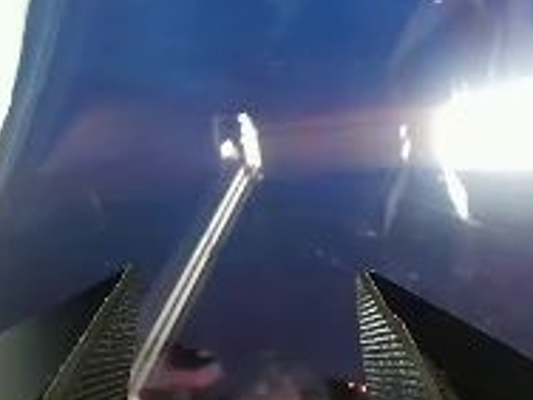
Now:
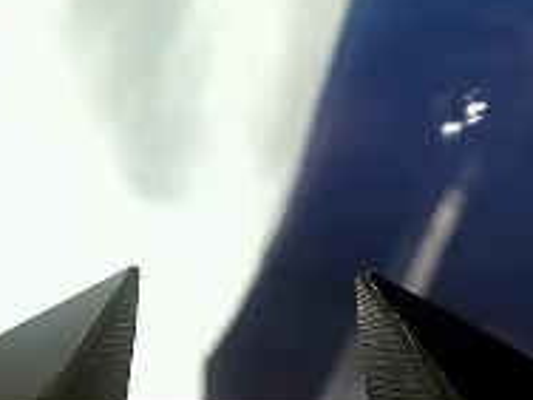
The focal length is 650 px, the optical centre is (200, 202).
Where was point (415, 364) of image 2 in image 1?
on the gripper
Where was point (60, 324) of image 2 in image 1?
on the gripper
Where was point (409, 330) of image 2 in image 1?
on the gripper
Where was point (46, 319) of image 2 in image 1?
on the gripper
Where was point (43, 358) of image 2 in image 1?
on the gripper
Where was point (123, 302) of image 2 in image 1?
on the gripper
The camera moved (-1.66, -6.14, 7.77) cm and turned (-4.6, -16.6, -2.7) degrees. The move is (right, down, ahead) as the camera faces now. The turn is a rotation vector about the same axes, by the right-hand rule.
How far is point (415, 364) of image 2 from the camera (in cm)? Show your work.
In image 1: it moves with the camera, so can't triangulate
Depth ≈ 12.1 cm
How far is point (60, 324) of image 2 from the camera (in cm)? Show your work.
In image 1: it moves with the camera, so can't triangulate
Depth ≈ 13.3 cm
